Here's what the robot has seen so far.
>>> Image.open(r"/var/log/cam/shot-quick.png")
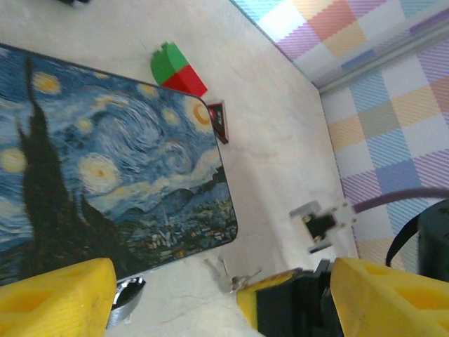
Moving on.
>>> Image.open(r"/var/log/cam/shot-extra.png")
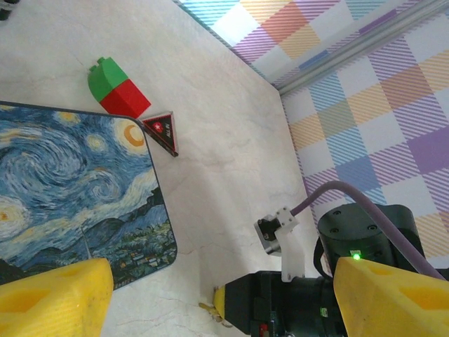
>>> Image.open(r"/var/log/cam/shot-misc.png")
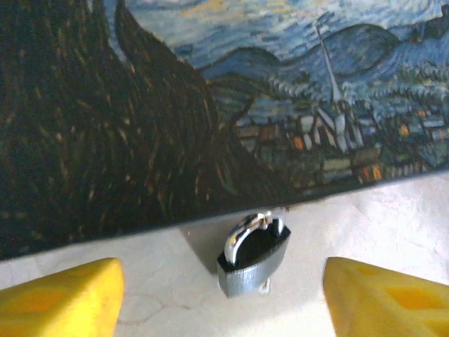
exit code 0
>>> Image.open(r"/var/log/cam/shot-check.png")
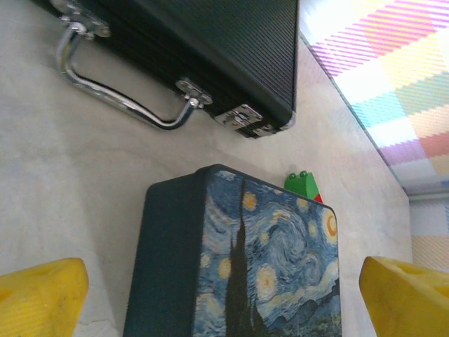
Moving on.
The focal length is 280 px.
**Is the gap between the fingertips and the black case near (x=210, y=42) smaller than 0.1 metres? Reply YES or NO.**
NO

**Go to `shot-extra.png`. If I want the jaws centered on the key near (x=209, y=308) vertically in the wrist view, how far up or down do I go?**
down 0.220 metres

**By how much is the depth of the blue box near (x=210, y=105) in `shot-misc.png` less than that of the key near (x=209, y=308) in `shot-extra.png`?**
0.268 metres

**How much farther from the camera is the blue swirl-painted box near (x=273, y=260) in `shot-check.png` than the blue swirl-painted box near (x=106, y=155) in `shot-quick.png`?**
0.032 metres

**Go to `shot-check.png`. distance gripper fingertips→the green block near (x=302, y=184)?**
0.263 metres

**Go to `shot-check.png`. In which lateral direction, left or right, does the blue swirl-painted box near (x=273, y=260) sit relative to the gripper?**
right

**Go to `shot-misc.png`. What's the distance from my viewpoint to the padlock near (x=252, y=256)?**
0.103 metres

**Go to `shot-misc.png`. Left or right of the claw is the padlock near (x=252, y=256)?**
right

